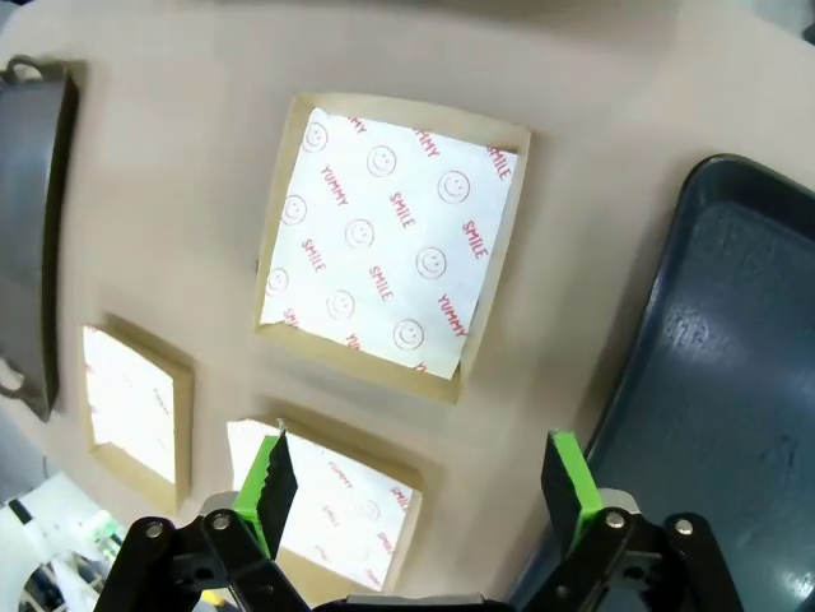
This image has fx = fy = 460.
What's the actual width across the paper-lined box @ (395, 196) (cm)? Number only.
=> 13.3
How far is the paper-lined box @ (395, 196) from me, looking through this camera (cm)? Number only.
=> 24.8
